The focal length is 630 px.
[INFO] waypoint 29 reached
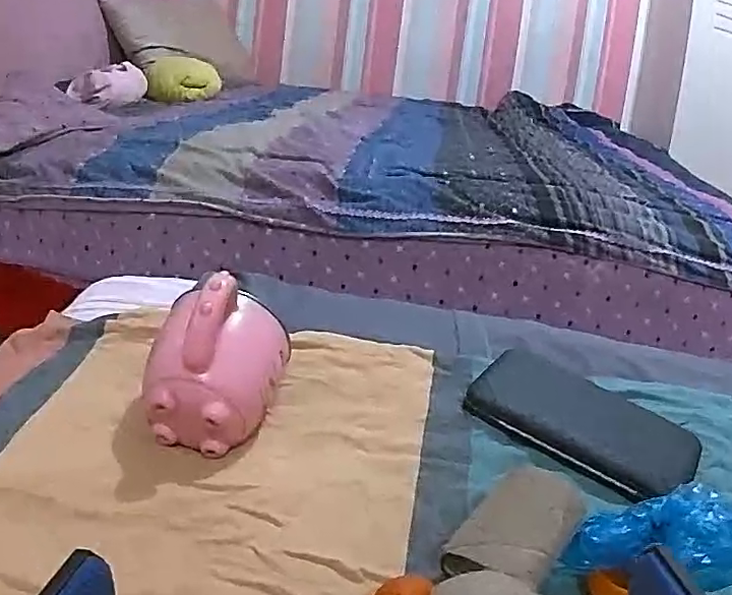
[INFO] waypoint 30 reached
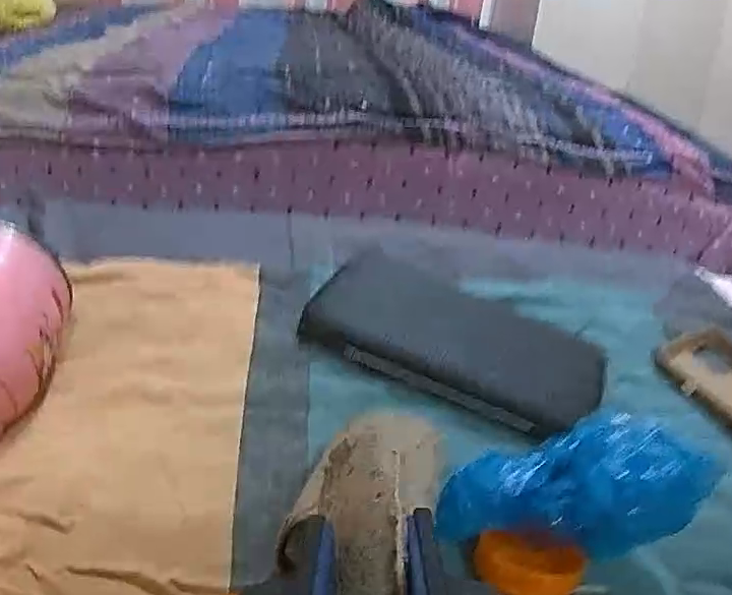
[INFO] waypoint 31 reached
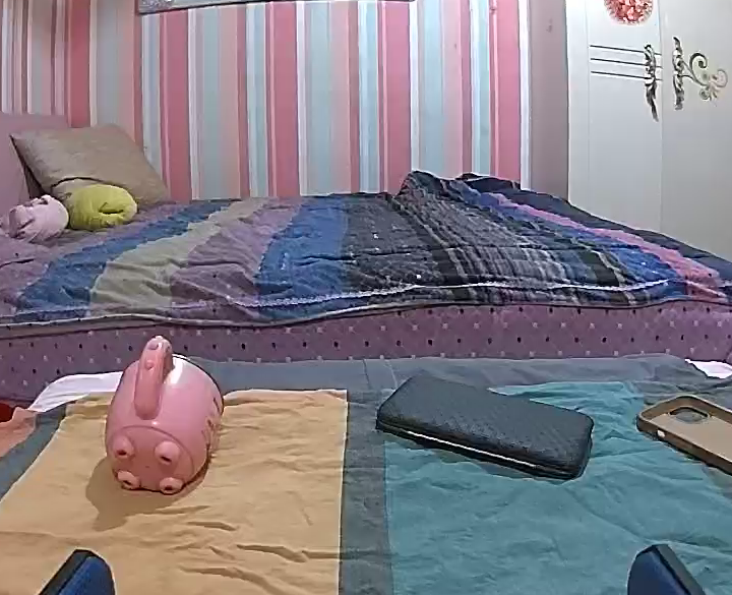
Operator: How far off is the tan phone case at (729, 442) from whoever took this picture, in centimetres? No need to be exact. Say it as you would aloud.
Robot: forty-one centimetres
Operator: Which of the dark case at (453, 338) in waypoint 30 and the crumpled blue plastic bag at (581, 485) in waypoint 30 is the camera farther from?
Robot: the dark case
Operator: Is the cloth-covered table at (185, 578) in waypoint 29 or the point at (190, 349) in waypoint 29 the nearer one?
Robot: the cloth-covered table at (185, 578) in waypoint 29
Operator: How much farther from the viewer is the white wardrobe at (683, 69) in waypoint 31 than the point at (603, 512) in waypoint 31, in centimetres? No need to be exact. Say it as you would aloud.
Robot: one hundred eighty-six centimetres
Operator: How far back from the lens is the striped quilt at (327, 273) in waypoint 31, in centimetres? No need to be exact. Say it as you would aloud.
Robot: one hundred seven centimetres
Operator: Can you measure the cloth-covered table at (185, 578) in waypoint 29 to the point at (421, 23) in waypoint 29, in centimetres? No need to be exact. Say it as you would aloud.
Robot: two hundred seventy-five centimetres
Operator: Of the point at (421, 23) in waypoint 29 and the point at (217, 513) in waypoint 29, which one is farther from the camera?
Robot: the point at (421, 23) in waypoint 29
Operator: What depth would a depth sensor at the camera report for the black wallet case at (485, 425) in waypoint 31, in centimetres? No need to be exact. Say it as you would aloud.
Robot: forty-four centimetres
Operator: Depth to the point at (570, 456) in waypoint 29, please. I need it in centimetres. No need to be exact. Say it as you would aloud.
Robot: thirty-five centimetres
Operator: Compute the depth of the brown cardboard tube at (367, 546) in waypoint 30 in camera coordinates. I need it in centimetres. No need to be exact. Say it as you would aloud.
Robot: ten centimetres
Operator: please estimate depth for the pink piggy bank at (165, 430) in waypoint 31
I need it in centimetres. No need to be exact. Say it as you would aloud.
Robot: thirty-seven centimetres
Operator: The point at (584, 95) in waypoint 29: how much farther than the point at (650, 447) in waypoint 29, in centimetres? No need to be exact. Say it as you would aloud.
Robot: two hundred twenty-seven centimetres
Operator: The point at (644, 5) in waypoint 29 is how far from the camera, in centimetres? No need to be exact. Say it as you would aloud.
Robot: two hundred forty-two centimetres
